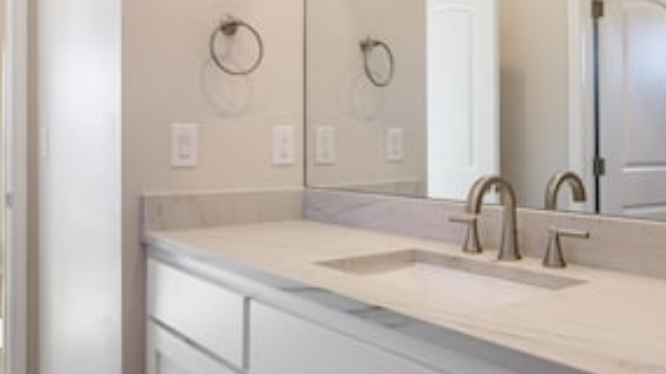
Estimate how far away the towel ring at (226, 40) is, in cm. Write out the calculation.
Edge pixels: (236, 17), (236, 77)
Actual size ≈ 18.0 cm
Apparent size = 77 - 17 = 60 px
Focal length ≈ 630 px
Depth = focal length · actual size / apparent size = 630 · 18.0 / 60 = 189.0 cm
